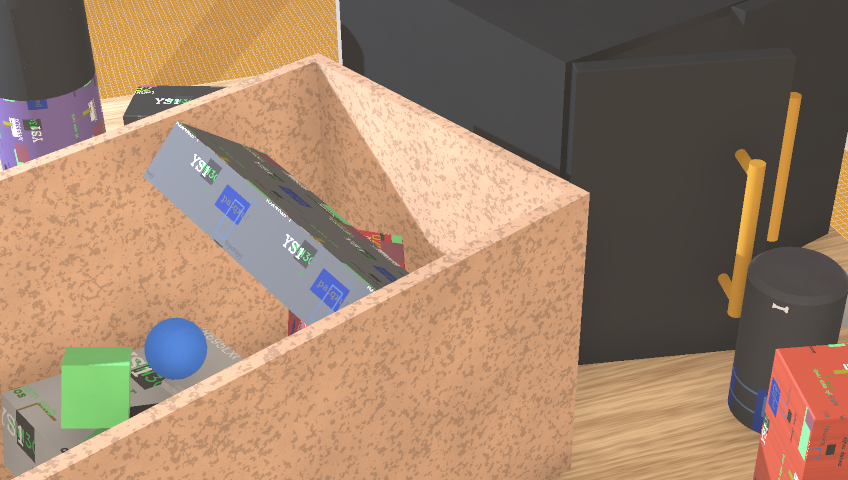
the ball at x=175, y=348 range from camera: 82 cm.
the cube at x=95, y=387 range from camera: 76 cm.
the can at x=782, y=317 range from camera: 84 cm.
